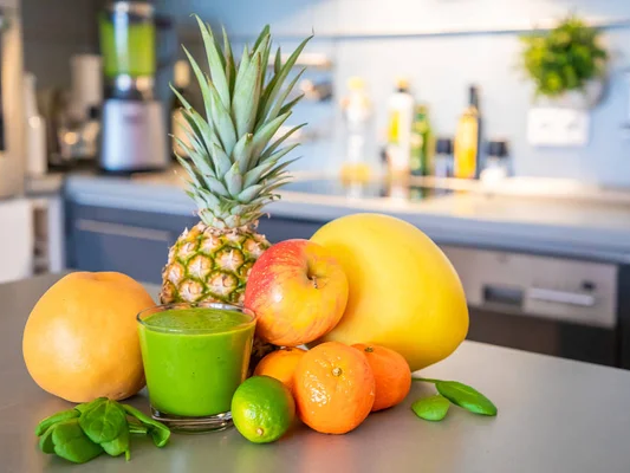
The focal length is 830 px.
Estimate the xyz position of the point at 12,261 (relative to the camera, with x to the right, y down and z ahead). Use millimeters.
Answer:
(-991, 83, 2717)

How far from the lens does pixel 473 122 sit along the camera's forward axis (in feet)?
8.64

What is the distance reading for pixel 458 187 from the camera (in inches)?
106

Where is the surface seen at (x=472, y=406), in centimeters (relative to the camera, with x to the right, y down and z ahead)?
(16, 17, 84)

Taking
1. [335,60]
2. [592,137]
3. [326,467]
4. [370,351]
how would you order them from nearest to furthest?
[326,467], [370,351], [592,137], [335,60]

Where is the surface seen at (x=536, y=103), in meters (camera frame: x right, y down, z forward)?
(0.67, -0.40, 2.53)

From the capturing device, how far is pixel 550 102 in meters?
2.49

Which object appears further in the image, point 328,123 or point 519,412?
point 328,123

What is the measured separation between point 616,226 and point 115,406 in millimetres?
1456

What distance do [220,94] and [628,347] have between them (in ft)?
4.40

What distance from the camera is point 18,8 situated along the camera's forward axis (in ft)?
8.60

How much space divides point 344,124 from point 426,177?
383mm

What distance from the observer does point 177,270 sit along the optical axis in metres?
0.93

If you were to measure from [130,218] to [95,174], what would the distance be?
0.30 meters

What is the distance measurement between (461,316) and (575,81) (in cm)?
162

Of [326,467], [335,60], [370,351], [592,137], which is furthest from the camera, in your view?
[335,60]

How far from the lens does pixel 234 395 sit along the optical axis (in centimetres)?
77

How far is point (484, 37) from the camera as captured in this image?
2.62m

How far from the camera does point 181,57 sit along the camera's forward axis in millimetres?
3252

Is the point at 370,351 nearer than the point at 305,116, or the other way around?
the point at 370,351

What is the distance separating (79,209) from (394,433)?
227 centimetres

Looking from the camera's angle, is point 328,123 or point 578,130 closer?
point 578,130

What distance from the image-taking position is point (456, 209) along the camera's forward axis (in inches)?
84.6
